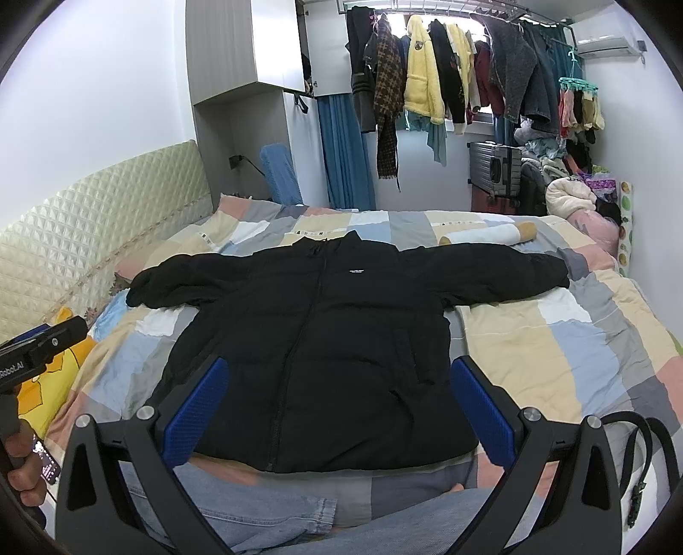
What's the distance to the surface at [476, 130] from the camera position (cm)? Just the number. 190.3
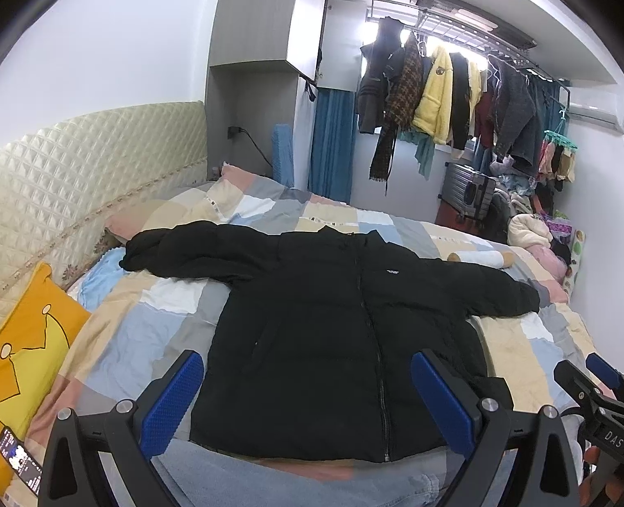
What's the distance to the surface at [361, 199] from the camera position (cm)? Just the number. 262.7
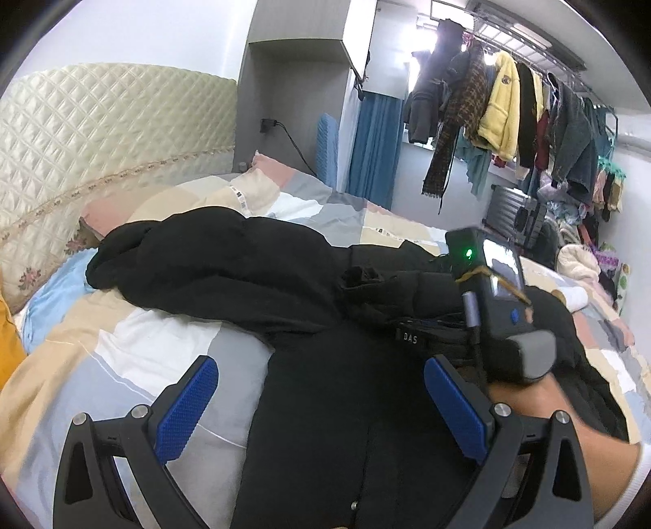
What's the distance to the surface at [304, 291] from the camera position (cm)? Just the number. 31.1
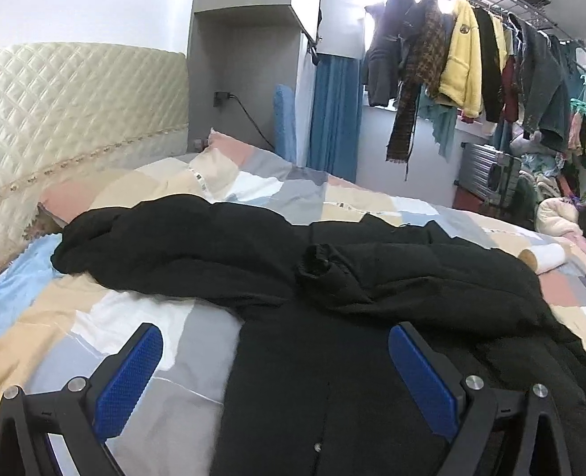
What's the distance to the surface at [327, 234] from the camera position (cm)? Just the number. 50.3
